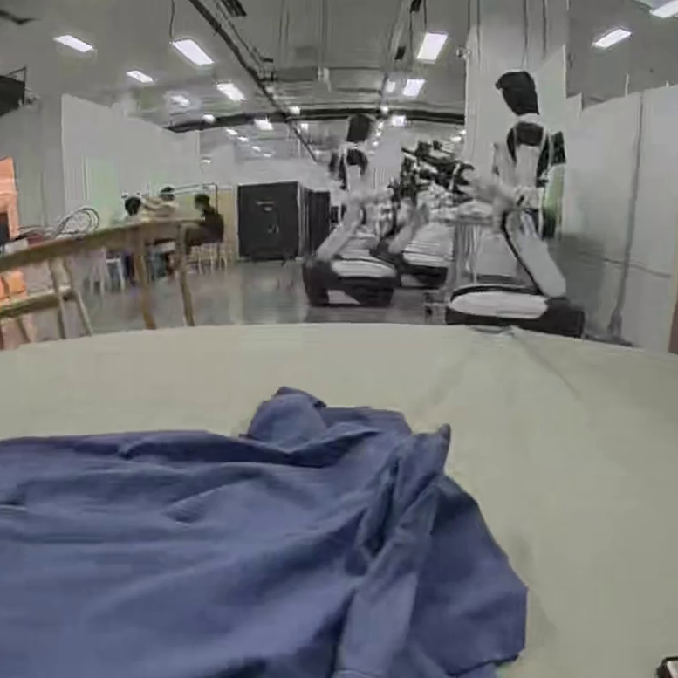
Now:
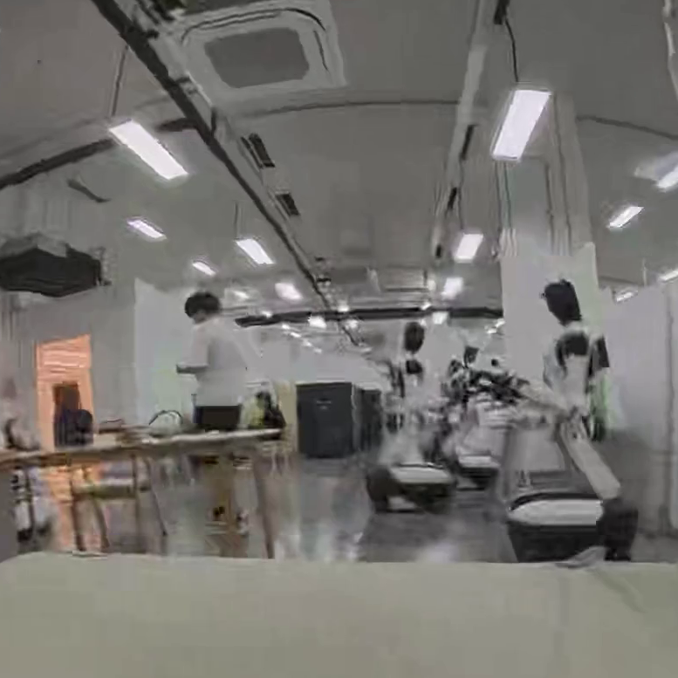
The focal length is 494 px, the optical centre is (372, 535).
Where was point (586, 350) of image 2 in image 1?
[540, 142]
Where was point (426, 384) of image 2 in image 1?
[371, 177]
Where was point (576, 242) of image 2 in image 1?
[550, 47]
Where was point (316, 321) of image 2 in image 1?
[263, 123]
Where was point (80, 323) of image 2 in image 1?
[3, 148]
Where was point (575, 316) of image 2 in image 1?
[531, 108]
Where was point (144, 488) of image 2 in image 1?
[68, 296]
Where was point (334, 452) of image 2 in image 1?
[276, 254]
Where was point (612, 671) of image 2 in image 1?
[501, 413]
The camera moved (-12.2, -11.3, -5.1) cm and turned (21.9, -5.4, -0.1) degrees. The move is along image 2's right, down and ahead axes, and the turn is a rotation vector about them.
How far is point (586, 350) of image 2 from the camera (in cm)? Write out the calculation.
Same point in image 1: (540, 142)
Lens distortion: too large to triangulate
Depth by eye ≈ 217.7 cm
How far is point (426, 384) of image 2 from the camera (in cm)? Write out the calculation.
Same point in image 1: (371, 177)
Lens distortion: too large to triangulate
Depth by eye ≈ 376.4 cm
